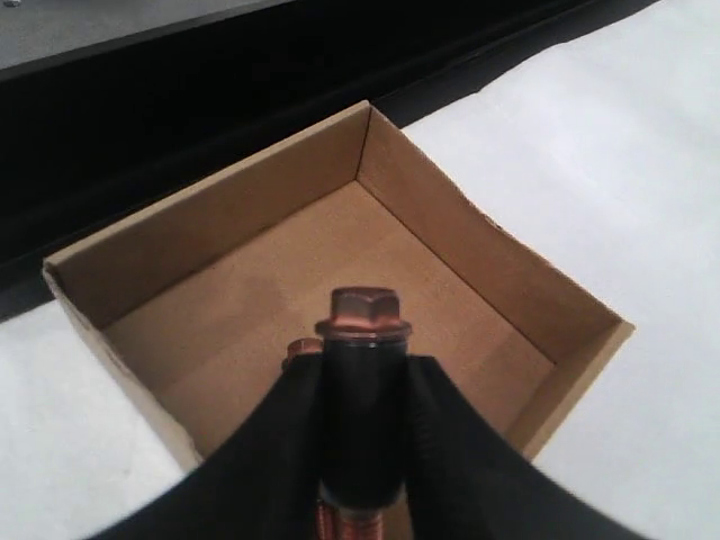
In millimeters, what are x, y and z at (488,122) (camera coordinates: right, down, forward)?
(79, -77, 344)

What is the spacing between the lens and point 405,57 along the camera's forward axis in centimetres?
37.2

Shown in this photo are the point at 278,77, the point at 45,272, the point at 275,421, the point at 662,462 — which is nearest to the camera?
the point at 275,421

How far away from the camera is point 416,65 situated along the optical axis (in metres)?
0.37

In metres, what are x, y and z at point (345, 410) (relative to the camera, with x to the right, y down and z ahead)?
(-0.003, 0.031, 0.105)

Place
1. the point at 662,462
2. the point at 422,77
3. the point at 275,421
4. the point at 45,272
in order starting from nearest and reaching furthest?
the point at 275,421
the point at 45,272
the point at 662,462
the point at 422,77

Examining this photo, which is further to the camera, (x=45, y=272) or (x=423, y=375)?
(x=45, y=272)

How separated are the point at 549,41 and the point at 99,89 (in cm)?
32.7

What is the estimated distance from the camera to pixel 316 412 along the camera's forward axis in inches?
3.93

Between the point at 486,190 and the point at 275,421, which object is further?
the point at 486,190

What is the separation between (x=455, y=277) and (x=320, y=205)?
7.5 centimetres

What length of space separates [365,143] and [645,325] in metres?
0.17

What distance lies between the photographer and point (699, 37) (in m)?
0.46

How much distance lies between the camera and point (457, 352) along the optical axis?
0.811 feet

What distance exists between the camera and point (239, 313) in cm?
23.5

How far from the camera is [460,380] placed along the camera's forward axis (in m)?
0.24

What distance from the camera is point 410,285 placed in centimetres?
26.2

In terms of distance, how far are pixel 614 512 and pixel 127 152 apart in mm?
262

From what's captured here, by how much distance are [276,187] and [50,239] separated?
9.9 cm

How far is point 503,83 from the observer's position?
0.37m

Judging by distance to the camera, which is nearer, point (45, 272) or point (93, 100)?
point (45, 272)

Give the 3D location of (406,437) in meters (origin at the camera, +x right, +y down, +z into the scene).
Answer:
(0.009, 0.037, 0.109)

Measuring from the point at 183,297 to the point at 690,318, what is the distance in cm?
25.1
